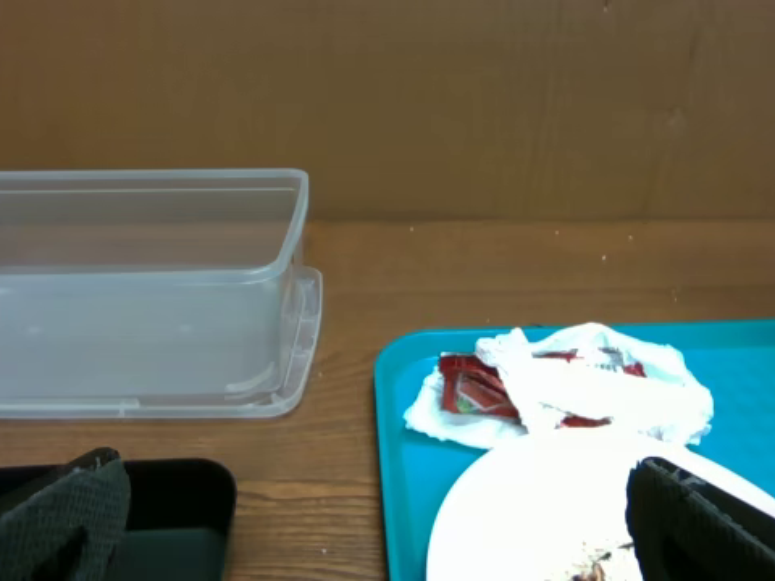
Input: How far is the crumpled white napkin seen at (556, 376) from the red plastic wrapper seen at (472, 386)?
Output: 2.1 in
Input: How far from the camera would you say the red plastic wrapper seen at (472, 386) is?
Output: 12.4 in
